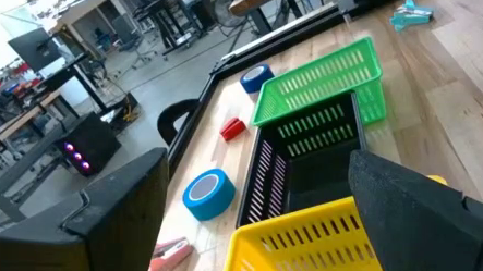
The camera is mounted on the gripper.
**left/right + up/down from the gripper's centerline to the blue tape roll near <209, 193>
[mm] No need to be exact.**
35 mm left and 174 mm down.

**Report the horizontal and vertical correction that brings the gripper in line with the yellow basket near <301, 256>. [mm] No need to be exact.**
Needs 44 mm right and 142 mm down to point at the yellow basket near <301, 256>.

**Which do the jaws come closer to, the green basket near <345, 71> or the black bin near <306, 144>?**
My pick is the black bin.

